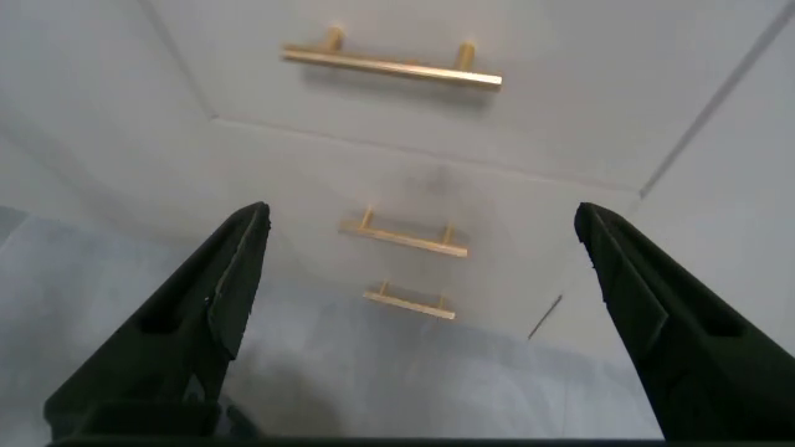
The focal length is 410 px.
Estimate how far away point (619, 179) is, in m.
0.332
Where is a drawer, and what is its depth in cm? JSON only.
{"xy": [616, 66], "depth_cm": 25.3}
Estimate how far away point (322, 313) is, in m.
0.849
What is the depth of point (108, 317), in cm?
86.4
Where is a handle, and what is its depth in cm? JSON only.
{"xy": [318, 55], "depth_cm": 28.0}
